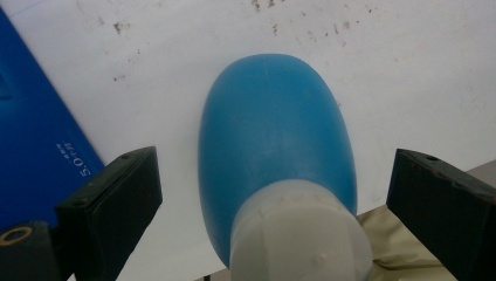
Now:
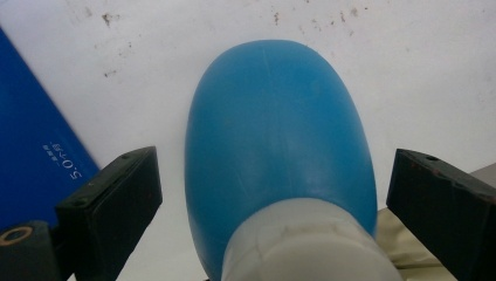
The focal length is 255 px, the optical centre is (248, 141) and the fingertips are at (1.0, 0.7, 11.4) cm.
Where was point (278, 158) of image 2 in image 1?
[276, 148]
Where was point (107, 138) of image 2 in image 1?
[114, 138]
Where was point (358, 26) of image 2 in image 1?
[350, 37]
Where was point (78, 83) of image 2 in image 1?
[89, 87]
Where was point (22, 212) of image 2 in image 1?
[31, 209]
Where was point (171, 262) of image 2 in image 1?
[174, 259]
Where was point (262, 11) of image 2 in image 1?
[262, 22]
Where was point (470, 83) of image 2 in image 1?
[454, 92]
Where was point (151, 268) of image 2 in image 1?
[154, 265]
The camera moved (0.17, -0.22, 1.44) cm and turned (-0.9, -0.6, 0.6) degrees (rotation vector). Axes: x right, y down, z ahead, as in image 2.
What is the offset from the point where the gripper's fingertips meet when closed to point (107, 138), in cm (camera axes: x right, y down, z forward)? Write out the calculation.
In image 1: (114, 138)
Lens distortion: small, but the point shifts too little to triangulate reliably
Estimated depth ≈ 21.2 cm
Right of the camera = (x − centre x) × depth / focal length = (107 − 248) × 21.2 / 255 = -11.7 cm
Down from the camera = (y − centre y) × depth / focal length = (138 − 141) × 21.2 / 255 = -0.2 cm
Offset = (right, down, depth) − fingertips = (-11.7, -0.2, 21.2) − (1.0, 0.7, 11.4) = (-12.7, -0.9, 9.8) cm
Between the fingers? no
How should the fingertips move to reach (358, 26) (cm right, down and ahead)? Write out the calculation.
In image 1: (350, 37)
Lens distortion: small
With the camera's turn undone = (350, 37) rotated by (0.9, 0.6, -0.6) degrees = (353, 31)
Disparity in x = 353 − 358 = -5 px, too small to triangulate
Estimated depth ≈ 20.6 cm
Right of the camera ≈ 9.0 cm
Down from the camera ≈ -9.4 cm
Offset = (right, down, depth) − fingertips = (9.0, -9.4, 20.6) − (1.0, 0.7, 11.4) = (8.0, -10.1, 9.2) cm
Between the fingers? no
